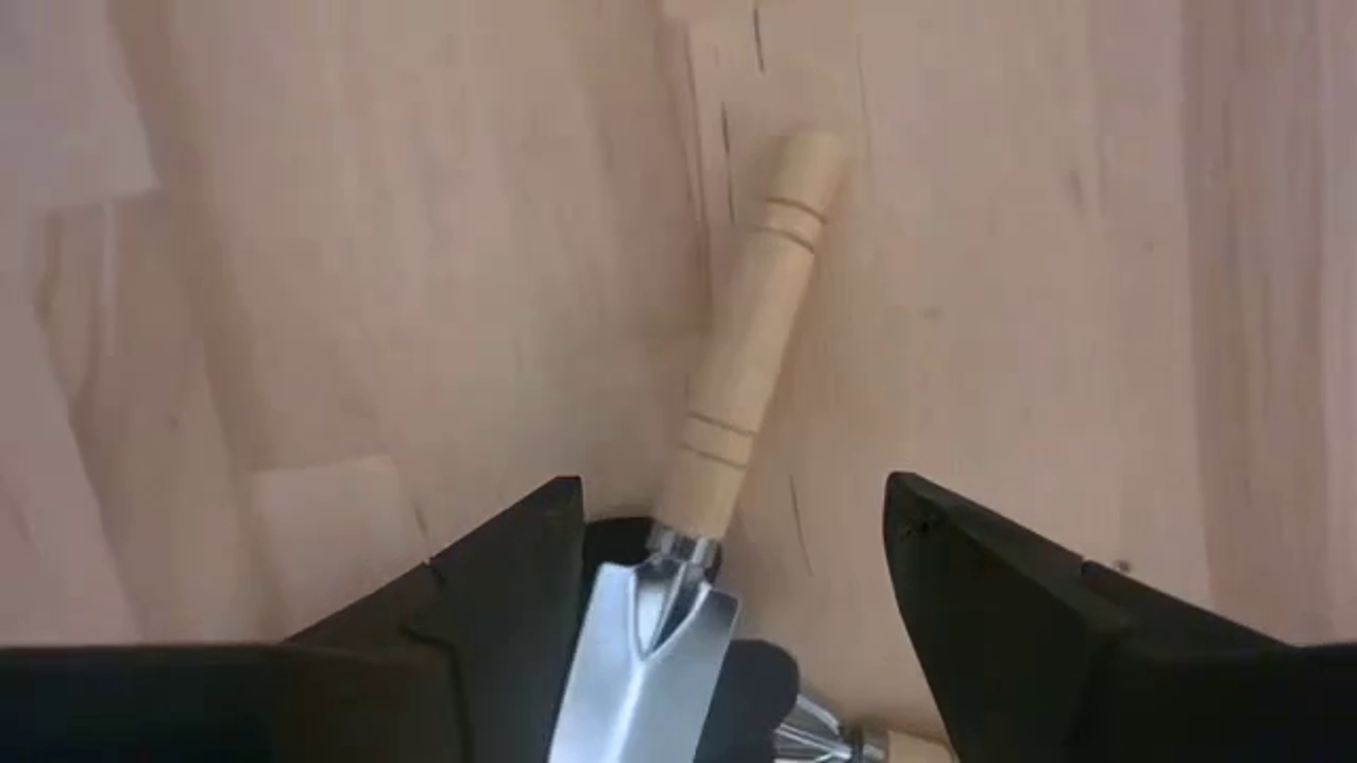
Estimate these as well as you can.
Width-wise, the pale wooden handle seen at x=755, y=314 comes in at 0.017 m.
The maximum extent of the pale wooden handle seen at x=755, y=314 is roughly 0.096 m.
